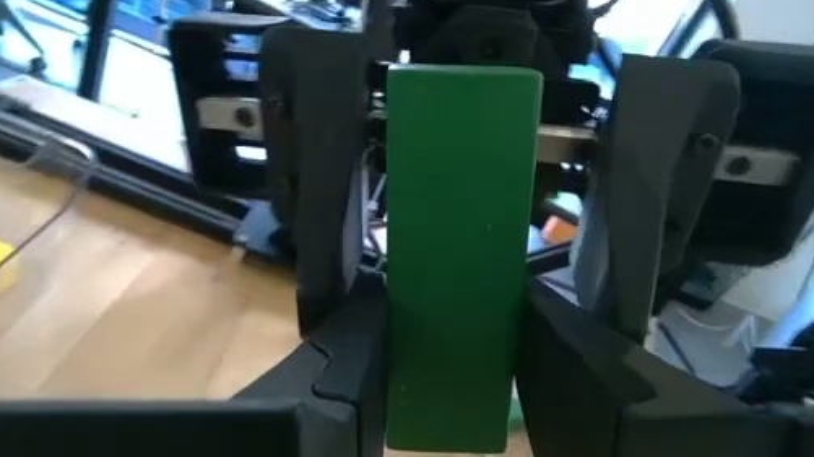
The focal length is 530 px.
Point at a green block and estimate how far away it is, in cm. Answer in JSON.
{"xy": [460, 108], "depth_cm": 8.9}
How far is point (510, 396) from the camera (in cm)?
10.4
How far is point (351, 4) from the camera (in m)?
1.145
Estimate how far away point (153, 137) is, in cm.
63.8
